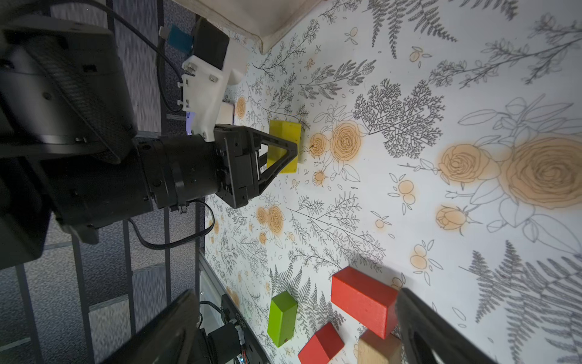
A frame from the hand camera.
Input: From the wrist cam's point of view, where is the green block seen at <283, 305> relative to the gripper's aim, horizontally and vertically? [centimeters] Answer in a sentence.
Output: To center the green block seen at <283, 305> on the tool axis, the gripper moves 1.6 centimetres left and 19.6 centimetres down.
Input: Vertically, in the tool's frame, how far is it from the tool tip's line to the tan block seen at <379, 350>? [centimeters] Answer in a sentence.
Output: The vertical component of the tan block seen at <379, 350>'s offset from the gripper axis, in the wrist image, is 11.8 centimetres down.
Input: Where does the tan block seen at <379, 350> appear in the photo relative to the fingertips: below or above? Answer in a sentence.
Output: In the photo, the tan block seen at <379, 350> is below the fingertips.
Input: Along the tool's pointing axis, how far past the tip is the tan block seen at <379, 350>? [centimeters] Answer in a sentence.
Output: The approach depth from the fingertips to the tan block seen at <379, 350> is about 3.8 centimetres.
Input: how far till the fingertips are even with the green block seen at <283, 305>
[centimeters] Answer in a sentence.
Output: Along where the gripper points, the separation between its tips and the green block seen at <283, 305> is 13.1 centimetres.
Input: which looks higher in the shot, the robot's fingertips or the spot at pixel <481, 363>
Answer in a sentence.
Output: The robot's fingertips are higher in the shot.
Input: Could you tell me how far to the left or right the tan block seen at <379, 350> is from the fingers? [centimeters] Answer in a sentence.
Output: The side-to-side move that centers the gripper on the tan block seen at <379, 350> is 7.5 centimetres right.
